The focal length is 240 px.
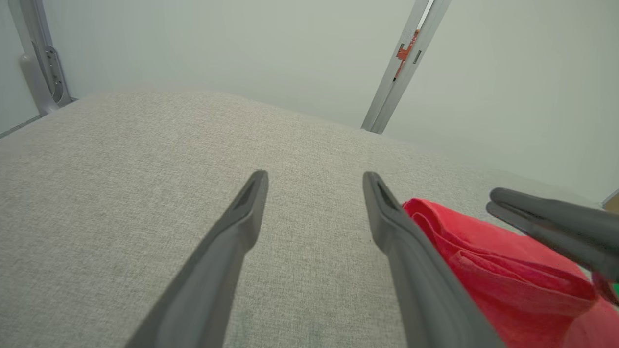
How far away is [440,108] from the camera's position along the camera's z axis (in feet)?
2.317

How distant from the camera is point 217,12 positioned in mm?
589

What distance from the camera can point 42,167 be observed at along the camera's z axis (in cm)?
20.6

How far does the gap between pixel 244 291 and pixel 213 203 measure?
3.32 inches

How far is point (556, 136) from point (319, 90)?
773mm

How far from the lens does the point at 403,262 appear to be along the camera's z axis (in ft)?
0.230

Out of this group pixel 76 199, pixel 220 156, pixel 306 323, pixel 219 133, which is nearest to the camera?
pixel 306 323

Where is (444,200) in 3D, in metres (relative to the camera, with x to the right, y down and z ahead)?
(0.178, 0.035, 0.315)

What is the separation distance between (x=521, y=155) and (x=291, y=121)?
836 millimetres

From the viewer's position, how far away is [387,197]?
0.294 feet

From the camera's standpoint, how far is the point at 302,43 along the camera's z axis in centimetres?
62.3

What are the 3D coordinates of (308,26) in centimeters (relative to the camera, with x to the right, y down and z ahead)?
(-0.3, -38.1, 59.6)

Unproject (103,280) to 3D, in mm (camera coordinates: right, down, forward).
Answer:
(-137, 71, 154)

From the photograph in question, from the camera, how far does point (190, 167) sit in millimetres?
246

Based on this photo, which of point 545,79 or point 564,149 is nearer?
point 545,79

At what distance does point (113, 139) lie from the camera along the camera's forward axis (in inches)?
9.98

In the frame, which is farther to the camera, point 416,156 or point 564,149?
point 564,149

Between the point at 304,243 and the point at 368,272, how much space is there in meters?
0.060

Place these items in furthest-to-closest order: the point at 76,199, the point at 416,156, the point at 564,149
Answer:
1. the point at 564,149
2. the point at 416,156
3. the point at 76,199

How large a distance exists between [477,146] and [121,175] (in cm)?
92.0

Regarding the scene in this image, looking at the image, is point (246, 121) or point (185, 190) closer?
point (185, 190)

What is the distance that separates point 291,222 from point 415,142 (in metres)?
0.684

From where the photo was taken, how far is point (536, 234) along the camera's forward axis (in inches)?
5.27
